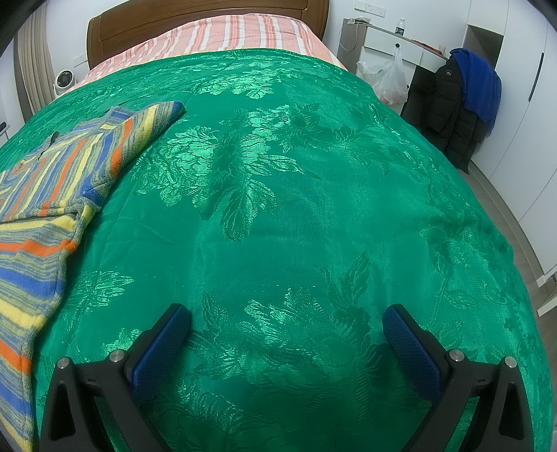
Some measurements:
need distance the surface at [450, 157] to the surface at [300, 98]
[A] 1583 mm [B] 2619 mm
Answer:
A
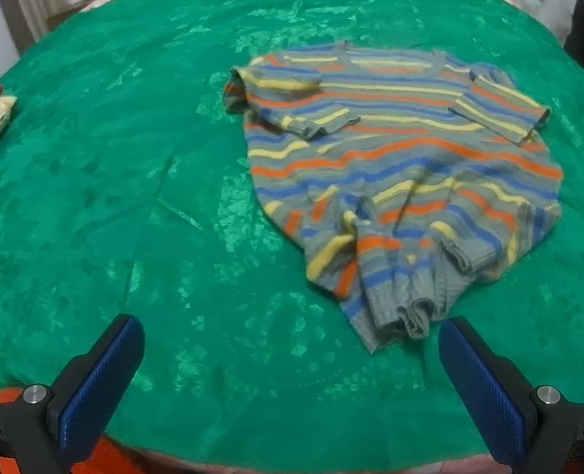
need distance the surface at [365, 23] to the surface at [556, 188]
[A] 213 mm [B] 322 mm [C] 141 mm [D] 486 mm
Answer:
D
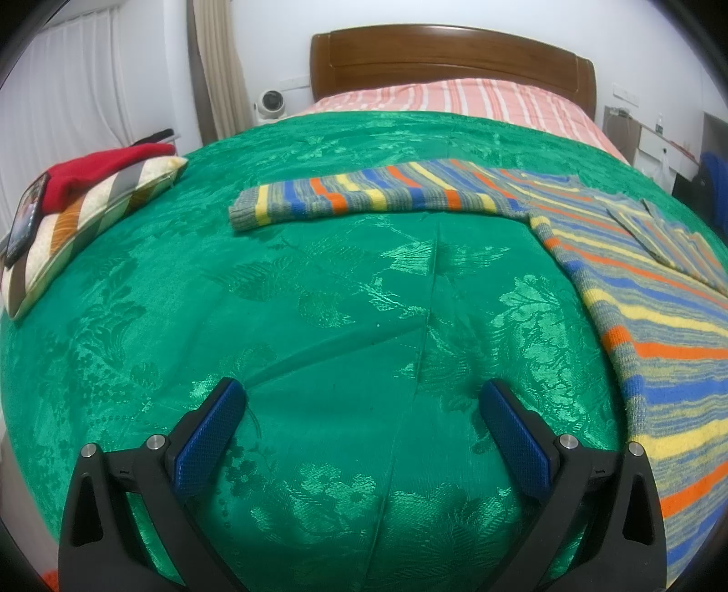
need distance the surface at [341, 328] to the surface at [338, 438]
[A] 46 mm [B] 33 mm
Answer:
A
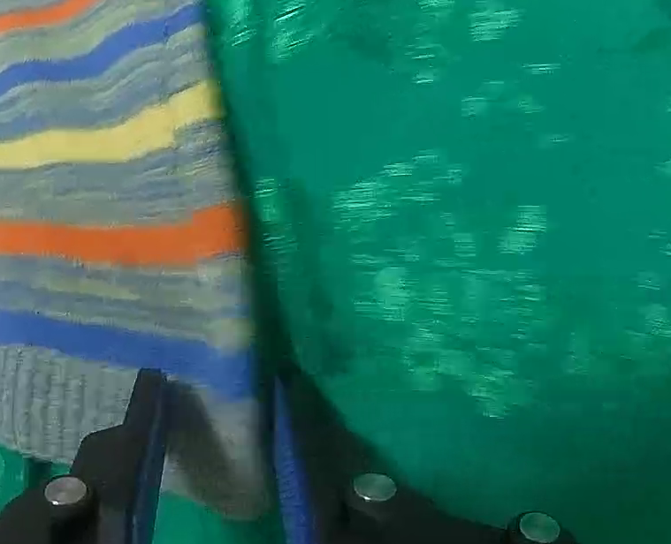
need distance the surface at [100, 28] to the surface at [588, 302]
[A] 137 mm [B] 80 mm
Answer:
A
